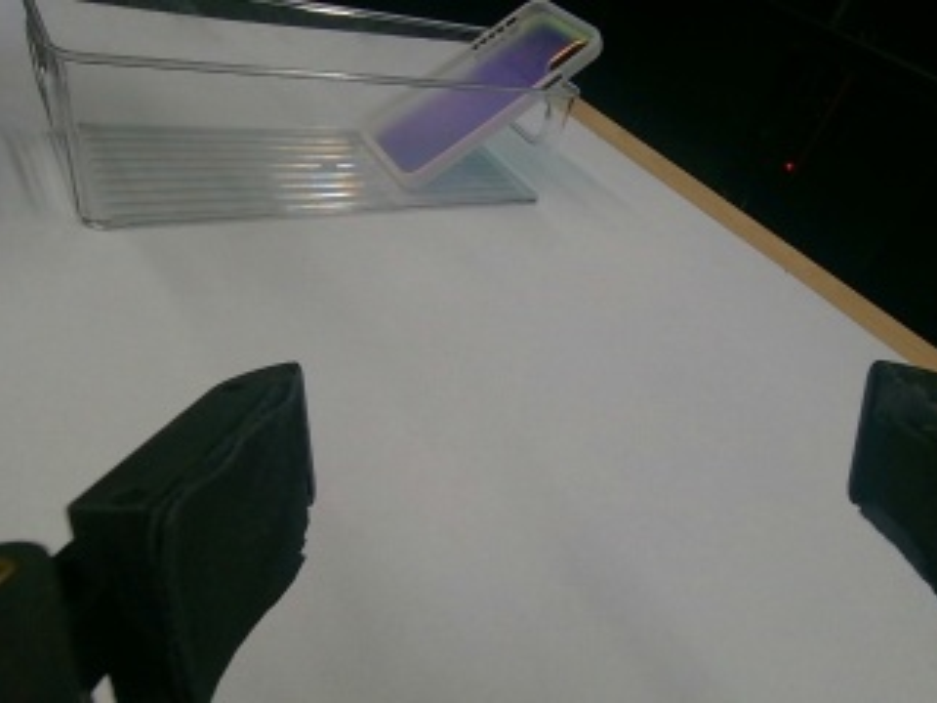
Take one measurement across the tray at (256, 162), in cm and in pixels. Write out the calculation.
Actual span ≈ 25.4 cm
Edge pixels: (45, 114), (566, 114)
Span in the image = 566 - 45 = 521 px
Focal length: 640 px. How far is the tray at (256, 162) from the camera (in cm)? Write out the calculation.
Distance = focal length * actual span / span in the image = 640 * 25.4 / 521 = 31.2 cm
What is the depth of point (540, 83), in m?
0.366
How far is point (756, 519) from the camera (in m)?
0.254
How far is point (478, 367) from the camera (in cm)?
27.3
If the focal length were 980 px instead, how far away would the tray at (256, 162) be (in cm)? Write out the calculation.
Distance = focal length * actual span / span in the image = 980 * 25.4 / 521 = 47.8 cm
